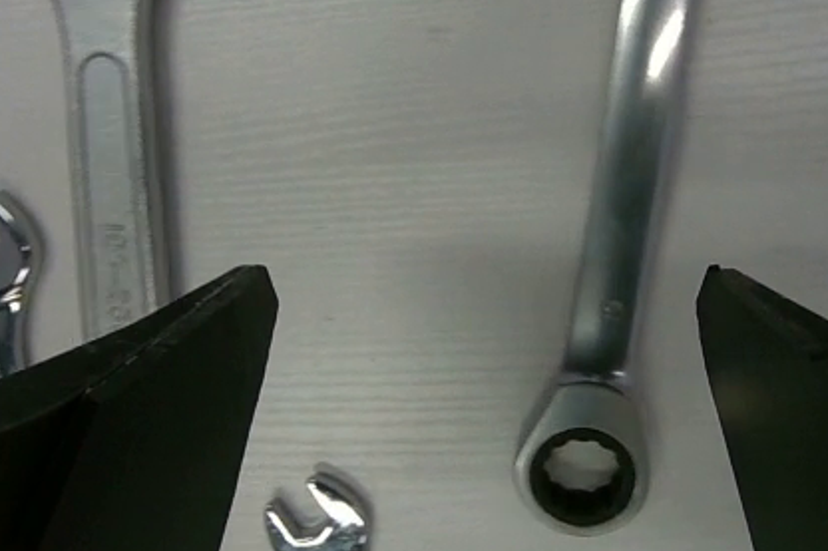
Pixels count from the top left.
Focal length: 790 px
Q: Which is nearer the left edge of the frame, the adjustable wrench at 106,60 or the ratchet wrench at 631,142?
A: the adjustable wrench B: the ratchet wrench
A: A: the adjustable wrench
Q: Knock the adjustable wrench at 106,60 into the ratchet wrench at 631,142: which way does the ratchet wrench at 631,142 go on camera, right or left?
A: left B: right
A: B: right
